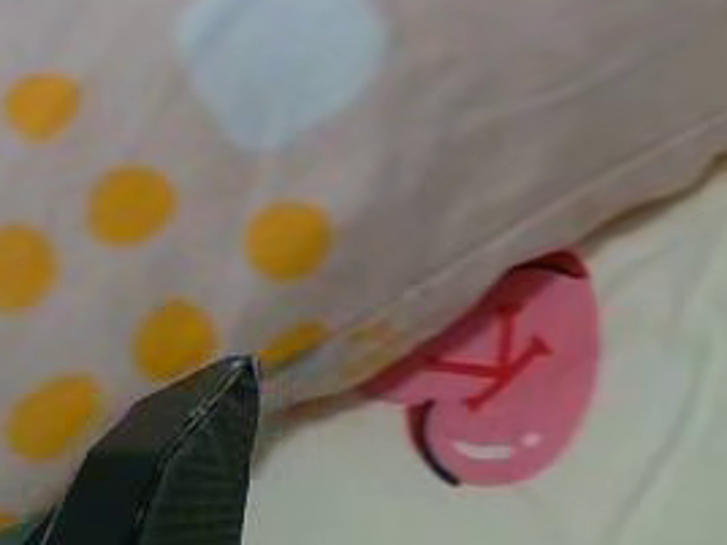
What is the direct line distance between point (451, 79) and point (413, 486) (m)?
=> 0.092 metres
How much farther away does point (158, 63) sit than point (223, 389) (m)?
=> 0.097 metres
Determine whether point (410, 451) is located at a distance greater than 0.6 metres from the camera. (yes/no)
=> no
Which object lies further away from the lens, point (286, 9) or point (413, 486)?
=> point (413, 486)
Is point (608, 147) in excess of 0.4 metres from the lens? (yes/no)
=> no
